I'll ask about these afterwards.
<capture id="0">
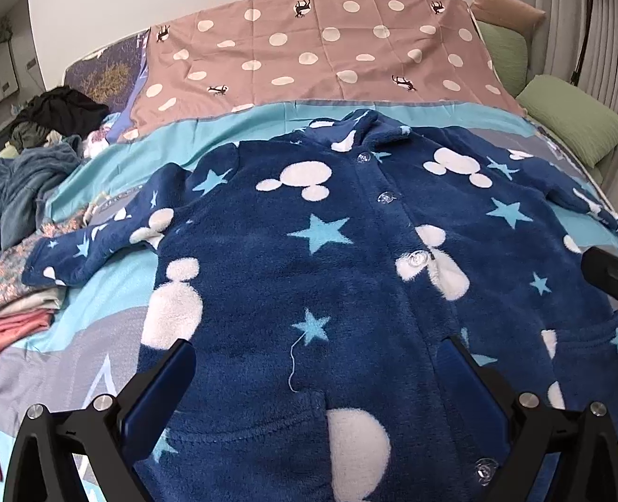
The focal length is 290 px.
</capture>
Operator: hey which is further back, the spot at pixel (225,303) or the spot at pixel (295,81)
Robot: the spot at pixel (295,81)
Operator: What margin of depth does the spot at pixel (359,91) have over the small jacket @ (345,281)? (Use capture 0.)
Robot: about 54 centimetres
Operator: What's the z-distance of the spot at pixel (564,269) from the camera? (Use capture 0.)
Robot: about 20 centimetres
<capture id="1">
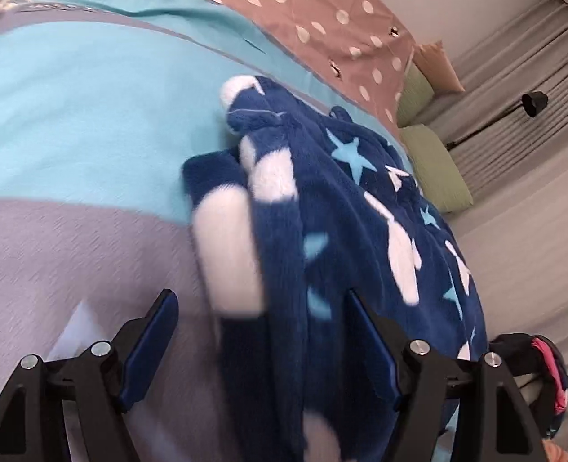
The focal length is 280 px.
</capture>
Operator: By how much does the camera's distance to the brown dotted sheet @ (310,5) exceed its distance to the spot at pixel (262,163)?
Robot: about 65 centimetres
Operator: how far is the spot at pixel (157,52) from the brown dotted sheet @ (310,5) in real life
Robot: about 90 centimetres
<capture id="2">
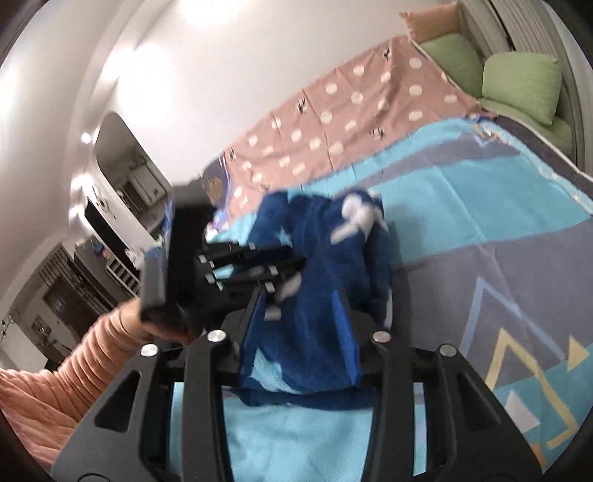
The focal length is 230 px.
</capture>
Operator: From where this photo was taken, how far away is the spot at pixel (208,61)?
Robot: about 116 centimetres
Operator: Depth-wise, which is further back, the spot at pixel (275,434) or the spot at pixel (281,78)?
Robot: the spot at pixel (281,78)
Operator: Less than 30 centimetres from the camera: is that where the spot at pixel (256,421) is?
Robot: yes
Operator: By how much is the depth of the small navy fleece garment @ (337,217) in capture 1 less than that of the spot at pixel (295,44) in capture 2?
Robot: 88 centimetres
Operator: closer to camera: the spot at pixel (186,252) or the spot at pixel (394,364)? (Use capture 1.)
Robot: the spot at pixel (394,364)
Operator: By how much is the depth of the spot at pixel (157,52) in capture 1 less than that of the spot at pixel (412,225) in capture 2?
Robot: 10 centimetres
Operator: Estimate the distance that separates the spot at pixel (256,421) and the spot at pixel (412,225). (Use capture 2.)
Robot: about 32 centimetres
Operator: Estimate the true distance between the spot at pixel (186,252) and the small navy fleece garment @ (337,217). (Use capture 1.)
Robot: about 7 centimetres
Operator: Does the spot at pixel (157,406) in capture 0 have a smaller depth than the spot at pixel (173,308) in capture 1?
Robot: yes
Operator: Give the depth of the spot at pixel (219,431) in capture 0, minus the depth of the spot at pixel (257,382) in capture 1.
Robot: 4 centimetres
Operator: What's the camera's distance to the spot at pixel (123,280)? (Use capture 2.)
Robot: about 327 centimetres
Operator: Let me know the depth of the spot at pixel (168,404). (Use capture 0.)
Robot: about 8 centimetres
